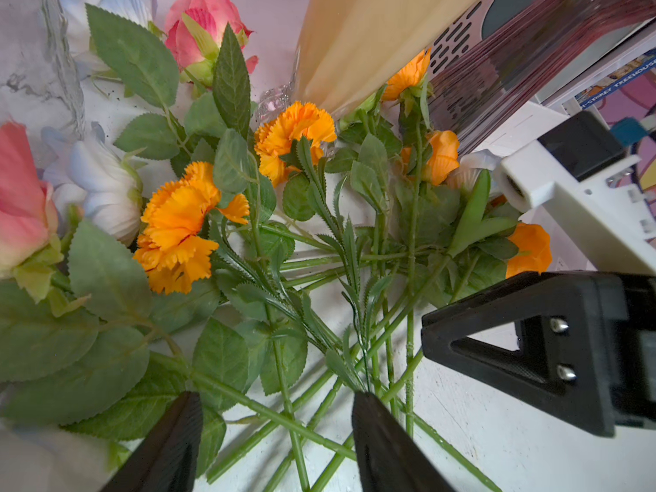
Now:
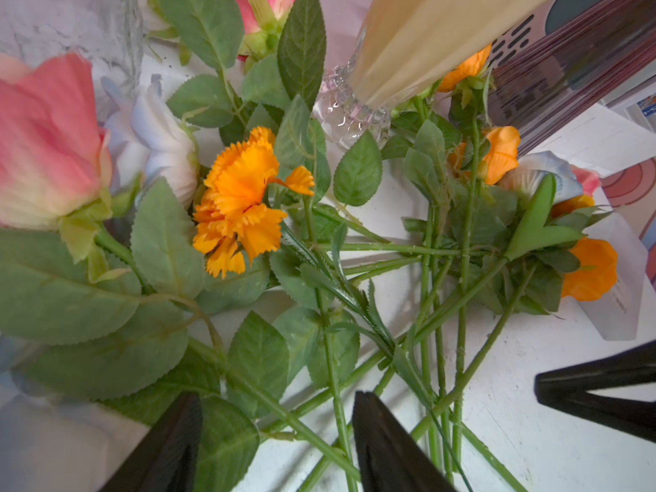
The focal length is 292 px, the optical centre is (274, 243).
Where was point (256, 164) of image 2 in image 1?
[187, 201]
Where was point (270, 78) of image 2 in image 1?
[209, 112]
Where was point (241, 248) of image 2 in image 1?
[182, 274]
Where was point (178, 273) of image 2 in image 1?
[123, 302]
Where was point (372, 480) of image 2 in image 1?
on the gripper
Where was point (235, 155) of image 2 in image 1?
[166, 194]
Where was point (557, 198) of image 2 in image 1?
[492, 193]
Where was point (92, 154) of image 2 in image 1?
[37, 208]
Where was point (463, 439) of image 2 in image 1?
[415, 426]
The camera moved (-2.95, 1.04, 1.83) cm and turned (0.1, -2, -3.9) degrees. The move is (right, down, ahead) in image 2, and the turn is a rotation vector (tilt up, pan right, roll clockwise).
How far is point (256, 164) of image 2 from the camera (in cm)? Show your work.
Match in image 1: (187, 201)
Lens distortion: small
Without the rotation = (187, 201) rotated by (-0.1, 2, 3.9) degrees = (201, 196)
Parallax in x = 201 - 256 = -55 px
Pixels from centre = 201 - 274 = -73 px
Depth = (focal length * move right - pixels from centre * move ahead) / parallax = (292 * (-2.95) - (-73) * 1.83) / (-55) = (-861.4 - (-133.59)) / (-55) = -727.81 / (-55) = 13.2 cm
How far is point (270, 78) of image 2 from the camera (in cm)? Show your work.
Match in image 1: (209, 112)
Lens distortion: small, but non-square pixels can throw off triangulation
Estimated depth ~ 18.1 cm
